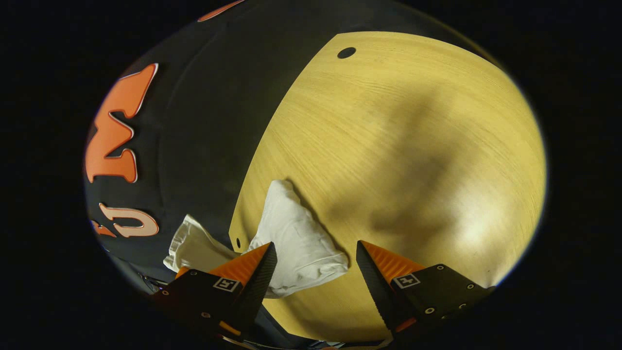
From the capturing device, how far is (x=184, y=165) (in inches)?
13.98

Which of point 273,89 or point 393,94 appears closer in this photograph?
point 393,94

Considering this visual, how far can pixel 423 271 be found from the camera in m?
0.063

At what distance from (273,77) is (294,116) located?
0.535 feet

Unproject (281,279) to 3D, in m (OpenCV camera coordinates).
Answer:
(-0.063, 0.236, 0.253)

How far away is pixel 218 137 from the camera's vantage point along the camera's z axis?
1.245ft

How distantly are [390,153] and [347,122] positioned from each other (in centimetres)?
10.1

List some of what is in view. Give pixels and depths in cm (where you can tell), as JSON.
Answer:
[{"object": "trousers", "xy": [296, 238], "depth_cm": 23.3}, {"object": "cloth", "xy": [194, 245]}, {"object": "table", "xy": [398, 146], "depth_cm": 17.6}]

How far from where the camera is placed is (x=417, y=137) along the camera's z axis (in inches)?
6.16

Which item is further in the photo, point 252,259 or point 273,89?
point 273,89

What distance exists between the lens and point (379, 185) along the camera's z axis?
192mm

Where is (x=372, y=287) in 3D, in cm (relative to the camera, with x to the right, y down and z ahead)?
(4.5, 9.1, 8.1)

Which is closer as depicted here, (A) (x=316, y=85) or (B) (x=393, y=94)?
(B) (x=393, y=94)

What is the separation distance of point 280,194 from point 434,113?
0.294 m

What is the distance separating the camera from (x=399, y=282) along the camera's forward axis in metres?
0.061

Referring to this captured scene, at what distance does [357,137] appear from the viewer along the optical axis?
0.739 ft

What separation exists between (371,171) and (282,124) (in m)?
0.309

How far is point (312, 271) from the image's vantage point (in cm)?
19.8
